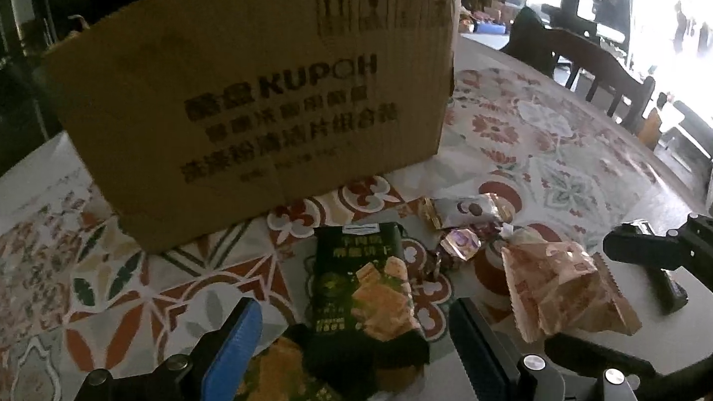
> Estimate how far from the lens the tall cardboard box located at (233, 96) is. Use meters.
0.130 meters
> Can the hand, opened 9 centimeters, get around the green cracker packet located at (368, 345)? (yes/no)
yes
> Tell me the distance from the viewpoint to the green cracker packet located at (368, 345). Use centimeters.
11.9 centimeters
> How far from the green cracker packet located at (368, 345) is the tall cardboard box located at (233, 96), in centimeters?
12.9 centimeters
